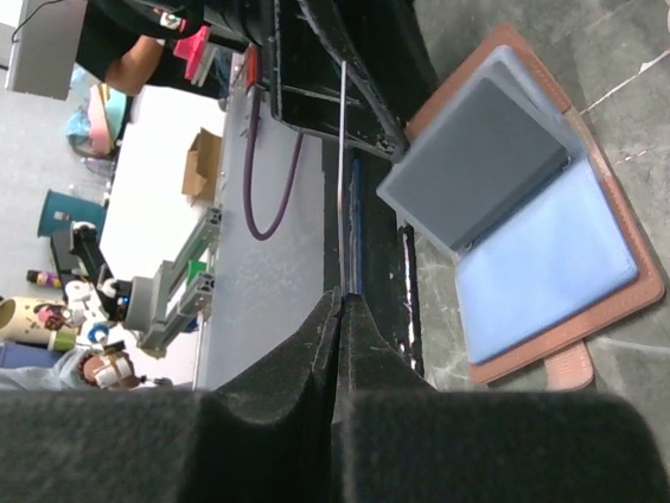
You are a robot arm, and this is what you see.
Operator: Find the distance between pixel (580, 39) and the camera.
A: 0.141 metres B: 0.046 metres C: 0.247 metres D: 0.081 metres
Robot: C
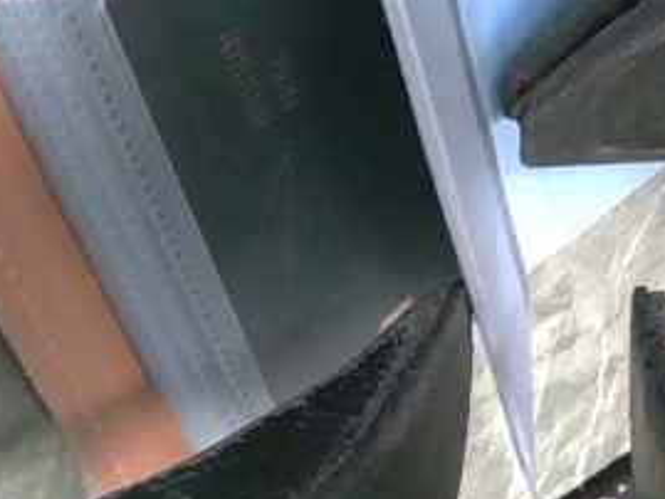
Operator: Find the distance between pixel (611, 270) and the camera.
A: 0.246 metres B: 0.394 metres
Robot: A
